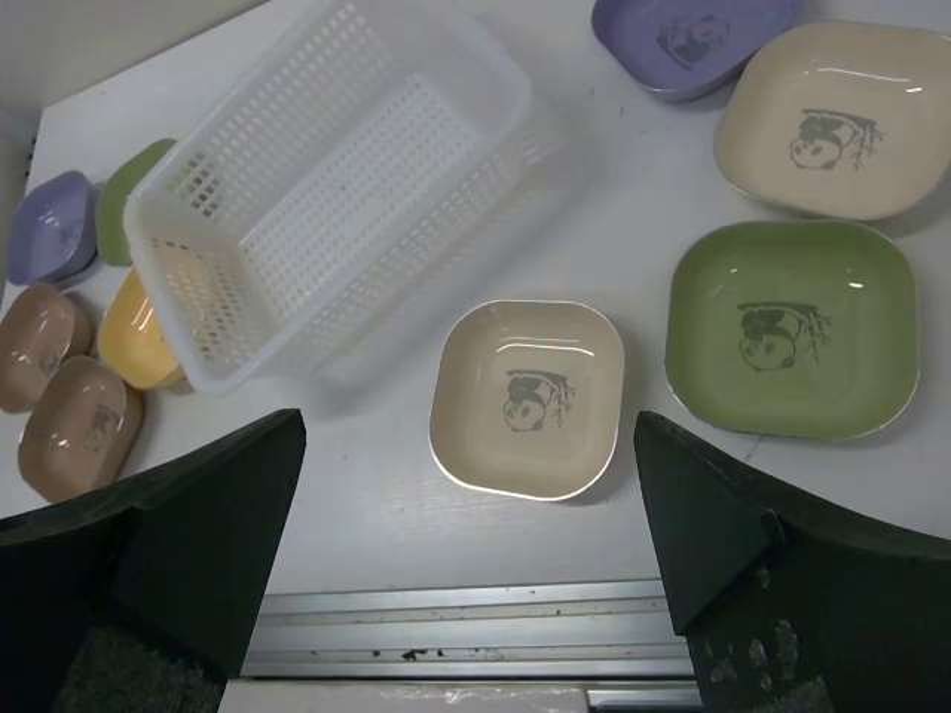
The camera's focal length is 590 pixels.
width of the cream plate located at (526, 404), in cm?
14.1 cm
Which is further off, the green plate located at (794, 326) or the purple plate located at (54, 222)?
the purple plate
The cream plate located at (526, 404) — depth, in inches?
17.9 in
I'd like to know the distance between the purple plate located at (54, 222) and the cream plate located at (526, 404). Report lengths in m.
0.720 m
